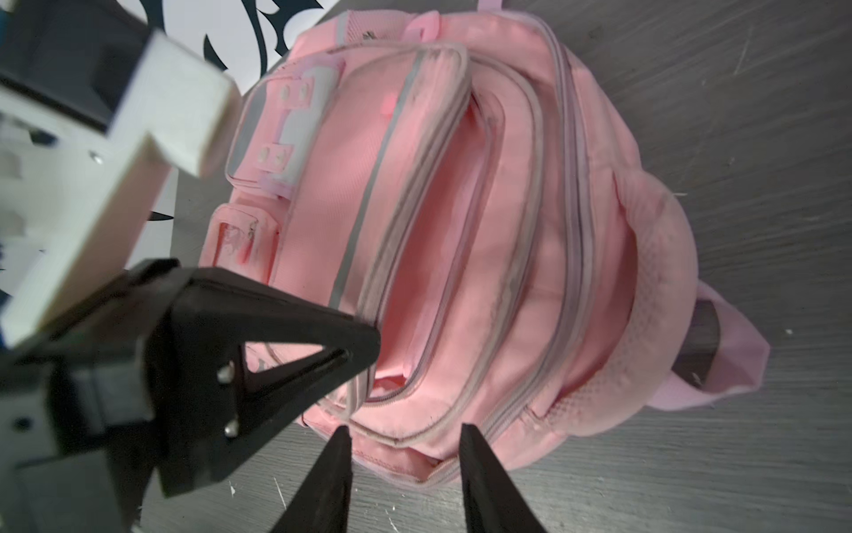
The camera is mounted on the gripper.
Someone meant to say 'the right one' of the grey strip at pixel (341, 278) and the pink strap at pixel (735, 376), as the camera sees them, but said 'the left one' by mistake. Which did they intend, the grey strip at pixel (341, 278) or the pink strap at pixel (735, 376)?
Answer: the pink strap
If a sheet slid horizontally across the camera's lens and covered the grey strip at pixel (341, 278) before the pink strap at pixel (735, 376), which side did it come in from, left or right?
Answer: left
